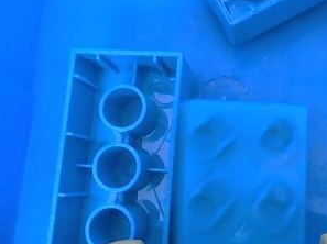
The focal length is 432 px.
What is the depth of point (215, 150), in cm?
9.8
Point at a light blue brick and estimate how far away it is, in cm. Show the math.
Location: (237, 206)
Edge pixels: (175, 228), (303, 231)
Size in pixels = sqrt((303 - 175)^2 + (231 - 228)^2) = 128 px
True size: about 2.9 cm
Depth = focal length * true size / size in pixels = 432 * 2.9 / 128 = 9.8 cm
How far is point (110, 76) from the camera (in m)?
0.131
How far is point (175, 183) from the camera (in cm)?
10.2
